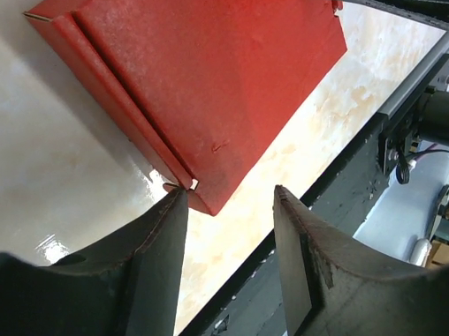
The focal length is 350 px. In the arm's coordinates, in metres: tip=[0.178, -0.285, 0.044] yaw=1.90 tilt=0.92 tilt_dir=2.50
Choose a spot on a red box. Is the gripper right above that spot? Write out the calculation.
Red box: at (192, 36)
Going straight down, the gripper lands at: (213, 188)
Offset right in the image: about -0.010 m
Offset up in the image: about 0.066 m
Image right, in the arm's axes = (cos(yaw), sin(yaw)) = (cos(1.90), sin(1.90)) = (-0.323, 0.946)
Image up, in the arm's axes = (-sin(yaw), cos(yaw)) = (-0.946, -0.323)
Move = offset right * image right + offset up * image up = -0.010 * (-0.323, 0.946) + 0.066 * (-0.946, -0.323) = (-0.059, -0.031) m
Target = tip + move = (0.178, -0.285) + (-0.059, -0.031) = (0.119, -0.316) m
Length of the move = sqrt((-0.059)^2 + (-0.031)^2) = 0.067 m
Lined up (within 0.02 m)? 0.067 >= 0.02, so no
